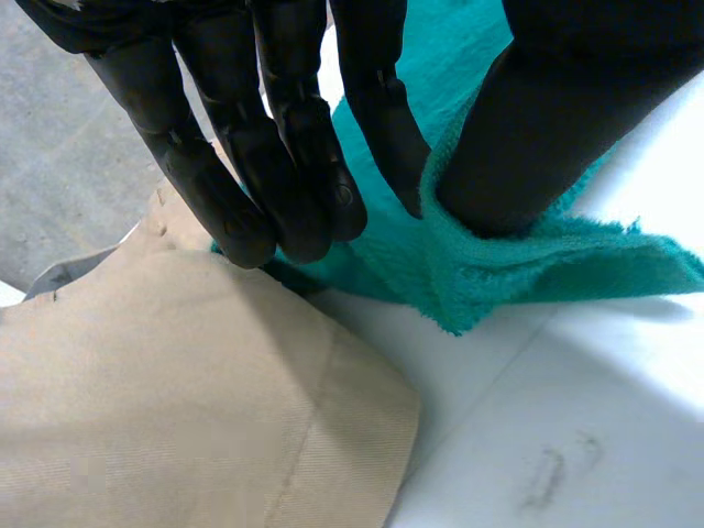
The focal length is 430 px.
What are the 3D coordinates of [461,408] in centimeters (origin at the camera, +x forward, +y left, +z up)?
(14.1, -3.5, -4.6)

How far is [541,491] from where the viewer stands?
119 mm

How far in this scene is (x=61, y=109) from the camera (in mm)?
493

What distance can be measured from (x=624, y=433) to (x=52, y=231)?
24.29 inches

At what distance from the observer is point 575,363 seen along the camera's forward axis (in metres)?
0.130

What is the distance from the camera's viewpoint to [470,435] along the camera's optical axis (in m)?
0.135

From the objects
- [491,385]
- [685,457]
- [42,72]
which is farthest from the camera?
[42,72]

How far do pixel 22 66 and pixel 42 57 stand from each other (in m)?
0.022

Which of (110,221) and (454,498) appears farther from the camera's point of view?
(110,221)

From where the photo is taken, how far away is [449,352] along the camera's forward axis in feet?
0.503

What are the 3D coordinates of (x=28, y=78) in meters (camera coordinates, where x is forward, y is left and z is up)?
(0.470, 0.357, 0.208)

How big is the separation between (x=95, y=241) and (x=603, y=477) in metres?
0.605

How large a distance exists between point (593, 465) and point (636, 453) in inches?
0.44

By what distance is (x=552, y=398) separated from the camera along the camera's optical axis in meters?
0.129

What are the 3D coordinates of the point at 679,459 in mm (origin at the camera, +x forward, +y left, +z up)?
(109, -83, -49)

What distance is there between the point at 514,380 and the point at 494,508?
38mm

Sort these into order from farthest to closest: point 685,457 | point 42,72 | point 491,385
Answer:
point 42,72 > point 491,385 > point 685,457

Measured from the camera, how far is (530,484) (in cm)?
12.1

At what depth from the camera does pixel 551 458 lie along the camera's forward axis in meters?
0.122

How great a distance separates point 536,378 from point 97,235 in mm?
579

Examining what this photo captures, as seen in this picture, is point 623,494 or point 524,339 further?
point 524,339

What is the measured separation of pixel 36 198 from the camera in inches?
20.17

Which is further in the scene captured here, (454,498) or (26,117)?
(26,117)
